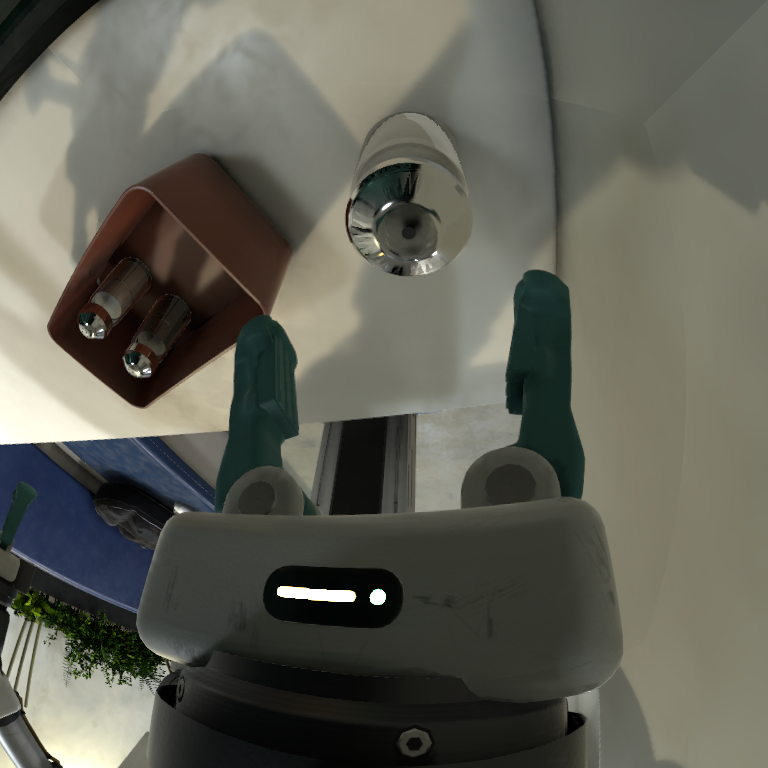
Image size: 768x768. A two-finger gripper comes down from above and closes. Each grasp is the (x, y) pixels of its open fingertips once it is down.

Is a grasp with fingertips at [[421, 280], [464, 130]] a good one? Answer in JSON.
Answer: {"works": true}

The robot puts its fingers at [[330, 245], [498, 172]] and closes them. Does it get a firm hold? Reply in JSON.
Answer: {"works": true}

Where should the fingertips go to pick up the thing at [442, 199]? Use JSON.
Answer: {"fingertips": [[328, 205], [490, 209]]}

